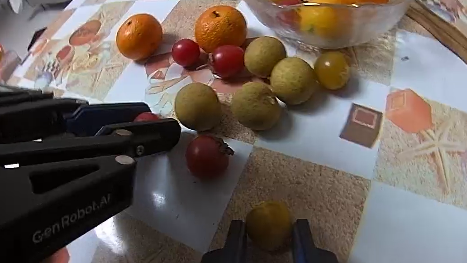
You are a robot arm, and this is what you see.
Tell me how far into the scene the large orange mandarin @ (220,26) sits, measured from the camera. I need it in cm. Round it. roughly 16 cm
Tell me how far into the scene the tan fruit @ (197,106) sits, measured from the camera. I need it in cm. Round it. roughly 14 cm
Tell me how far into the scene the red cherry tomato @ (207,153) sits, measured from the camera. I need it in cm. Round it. roughly 13 cm
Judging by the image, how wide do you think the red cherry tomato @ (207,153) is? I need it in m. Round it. roughly 0.02 m
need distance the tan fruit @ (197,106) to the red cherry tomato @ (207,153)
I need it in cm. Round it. roughly 3 cm
